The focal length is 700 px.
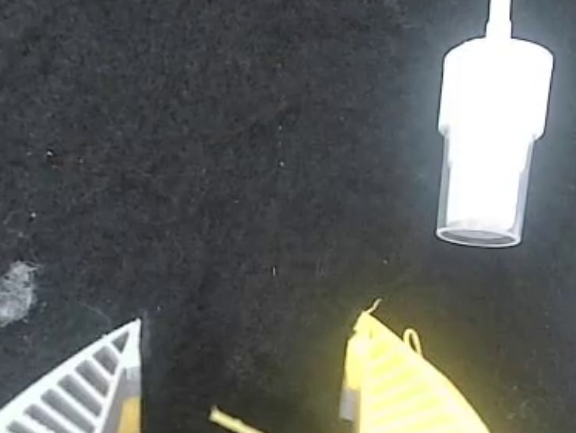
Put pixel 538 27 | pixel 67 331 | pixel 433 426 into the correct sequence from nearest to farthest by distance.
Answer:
pixel 433 426 < pixel 67 331 < pixel 538 27

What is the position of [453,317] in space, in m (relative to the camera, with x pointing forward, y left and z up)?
(0.159, -0.036, -0.023)

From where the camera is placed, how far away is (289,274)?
151 mm

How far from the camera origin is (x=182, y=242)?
14.6 centimetres

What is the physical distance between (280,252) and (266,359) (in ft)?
0.075

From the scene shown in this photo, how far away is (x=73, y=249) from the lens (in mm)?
139

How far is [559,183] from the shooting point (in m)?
0.175

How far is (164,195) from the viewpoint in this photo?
14.7 cm

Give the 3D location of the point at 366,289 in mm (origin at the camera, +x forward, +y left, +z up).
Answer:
(155, -17, -16)

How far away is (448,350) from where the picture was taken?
157 millimetres

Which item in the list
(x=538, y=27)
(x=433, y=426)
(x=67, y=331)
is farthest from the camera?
(x=538, y=27)

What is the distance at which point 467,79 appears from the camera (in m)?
0.158

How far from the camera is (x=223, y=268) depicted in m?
0.147

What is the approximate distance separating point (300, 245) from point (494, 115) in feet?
0.163

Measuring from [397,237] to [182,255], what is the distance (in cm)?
4.9

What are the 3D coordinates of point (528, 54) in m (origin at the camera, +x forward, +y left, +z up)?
(0.156, -0.051, 0.034)

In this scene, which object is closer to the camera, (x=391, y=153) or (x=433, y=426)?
(x=433, y=426)

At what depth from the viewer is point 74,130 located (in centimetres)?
14.5

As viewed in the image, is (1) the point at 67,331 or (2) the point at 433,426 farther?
(1) the point at 67,331

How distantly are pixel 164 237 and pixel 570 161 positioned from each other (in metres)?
0.100

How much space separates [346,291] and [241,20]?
2.56 inches

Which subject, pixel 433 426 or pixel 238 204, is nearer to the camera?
pixel 433 426

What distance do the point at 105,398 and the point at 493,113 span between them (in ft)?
0.329
